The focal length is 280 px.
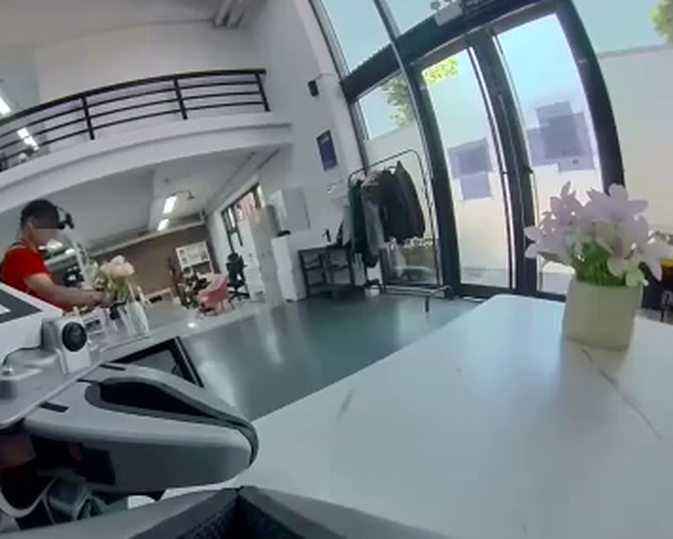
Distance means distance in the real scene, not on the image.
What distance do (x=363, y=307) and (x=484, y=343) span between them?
3.076m

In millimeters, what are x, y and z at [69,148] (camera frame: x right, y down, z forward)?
(-3023, -1757, 2539)

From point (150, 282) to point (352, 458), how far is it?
5.531 meters

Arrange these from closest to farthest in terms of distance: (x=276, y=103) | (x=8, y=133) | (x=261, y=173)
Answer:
(x=8, y=133) → (x=276, y=103) → (x=261, y=173)

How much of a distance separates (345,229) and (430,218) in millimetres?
975

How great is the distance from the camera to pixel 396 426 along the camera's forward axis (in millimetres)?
254

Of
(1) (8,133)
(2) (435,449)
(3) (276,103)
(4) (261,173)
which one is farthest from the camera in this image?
(4) (261,173)

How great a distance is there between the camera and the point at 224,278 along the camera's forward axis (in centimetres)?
487.2

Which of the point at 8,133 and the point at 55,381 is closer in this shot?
the point at 55,381

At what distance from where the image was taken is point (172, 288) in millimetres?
4799

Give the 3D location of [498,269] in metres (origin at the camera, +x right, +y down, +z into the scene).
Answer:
(1.593, -0.058, 2.893)

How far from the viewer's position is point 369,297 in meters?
3.802

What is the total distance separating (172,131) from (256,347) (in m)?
3.000

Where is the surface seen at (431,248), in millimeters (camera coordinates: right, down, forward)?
(1120, -262, 3567)

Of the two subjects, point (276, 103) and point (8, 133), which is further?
point (276, 103)

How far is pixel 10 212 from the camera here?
2.244 m

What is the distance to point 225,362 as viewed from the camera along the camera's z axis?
2.420 meters

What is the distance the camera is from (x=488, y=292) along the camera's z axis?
9.838ft

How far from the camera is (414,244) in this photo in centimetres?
382.0

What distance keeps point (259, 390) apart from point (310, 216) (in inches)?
123.75

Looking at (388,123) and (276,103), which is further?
(276,103)

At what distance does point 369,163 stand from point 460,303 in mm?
2011

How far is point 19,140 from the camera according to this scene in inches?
92.38
